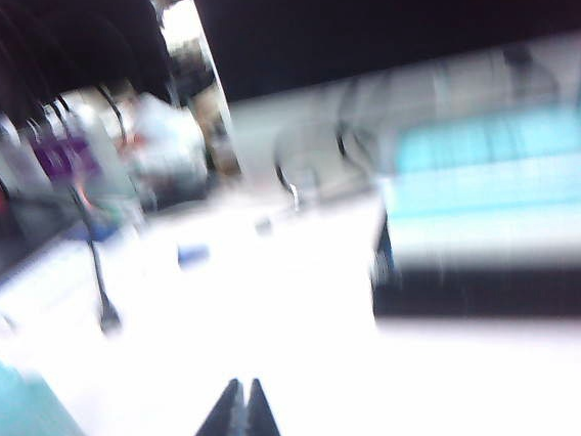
Input: Depth of the spot at (472, 149) from the viewer? [centimetres] Tell me briefly.
Output: Estimated at 40.4 centimeters.
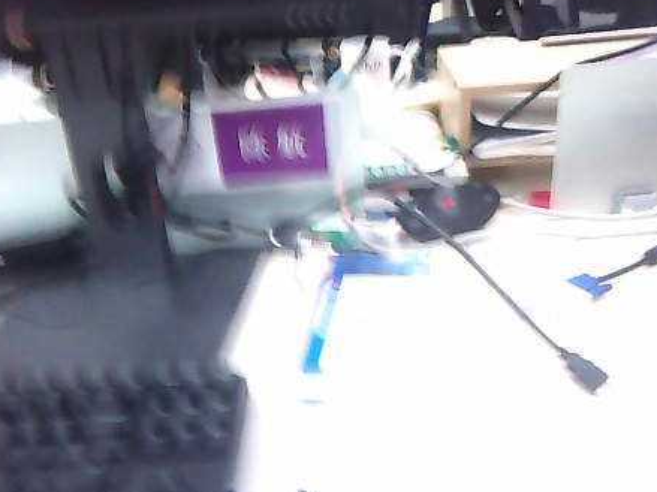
Input: Depth of the spot at (277, 280) from the viewer? [centimetres] Tell me briefly.
Output: Estimated at 65.5 centimeters.
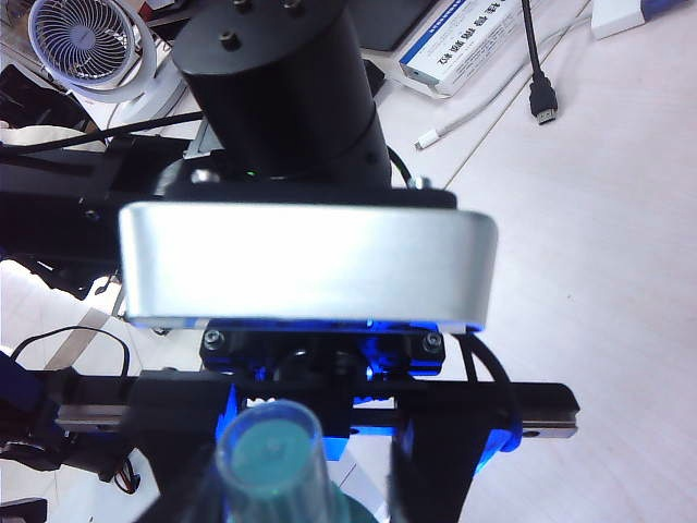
Input: Depth of the spot at (286, 354) from the viewer? [centimetres] Tell me briefly.
Output: Estimated at 15.8 centimeters.
